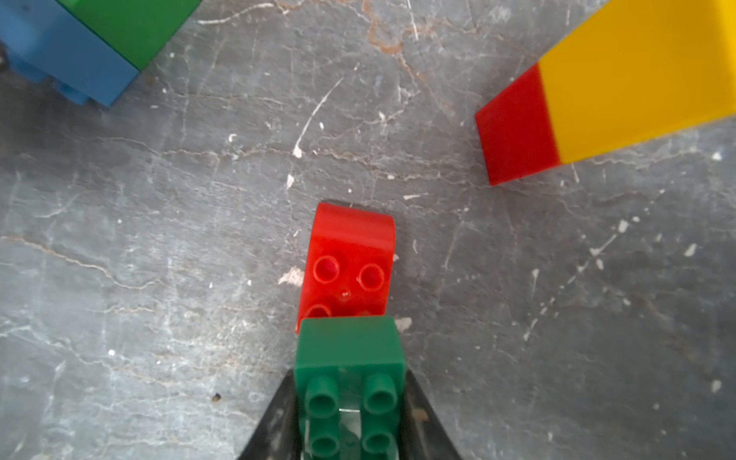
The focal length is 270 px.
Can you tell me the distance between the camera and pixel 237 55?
112 millimetres

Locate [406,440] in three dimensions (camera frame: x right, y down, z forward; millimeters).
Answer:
(11, 58, 80)

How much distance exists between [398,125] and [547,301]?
10.1 cm

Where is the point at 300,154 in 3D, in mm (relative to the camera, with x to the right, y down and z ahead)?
(-30, -31, 115)

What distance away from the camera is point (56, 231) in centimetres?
10.3

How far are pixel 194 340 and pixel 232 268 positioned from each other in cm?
3.2

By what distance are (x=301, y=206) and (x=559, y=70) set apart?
97 millimetres

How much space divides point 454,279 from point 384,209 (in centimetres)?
4.3

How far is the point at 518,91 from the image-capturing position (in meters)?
0.097

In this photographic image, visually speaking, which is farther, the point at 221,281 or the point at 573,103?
the point at 221,281

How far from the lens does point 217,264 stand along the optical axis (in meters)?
0.110

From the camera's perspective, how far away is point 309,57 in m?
0.116

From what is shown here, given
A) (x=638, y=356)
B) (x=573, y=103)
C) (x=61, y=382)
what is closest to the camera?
(x=573, y=103)

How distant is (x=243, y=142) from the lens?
11.2 cm

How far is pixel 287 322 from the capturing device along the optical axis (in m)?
0.113

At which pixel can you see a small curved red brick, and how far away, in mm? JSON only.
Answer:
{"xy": [348, 254], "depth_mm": 96}

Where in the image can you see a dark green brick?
[350, 346]

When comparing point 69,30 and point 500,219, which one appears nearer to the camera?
point 69,30

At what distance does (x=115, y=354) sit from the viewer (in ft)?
0.344
